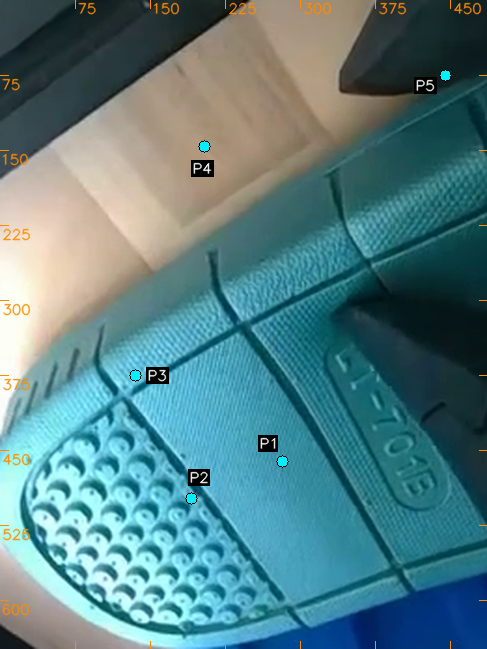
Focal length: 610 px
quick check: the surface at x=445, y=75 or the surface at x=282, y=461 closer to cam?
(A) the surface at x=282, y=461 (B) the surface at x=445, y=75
B
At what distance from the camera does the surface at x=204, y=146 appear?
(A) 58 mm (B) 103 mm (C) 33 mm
B
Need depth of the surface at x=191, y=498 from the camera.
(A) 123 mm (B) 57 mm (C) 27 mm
A
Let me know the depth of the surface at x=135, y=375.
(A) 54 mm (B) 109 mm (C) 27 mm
B
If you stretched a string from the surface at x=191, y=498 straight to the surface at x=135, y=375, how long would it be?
30 mm
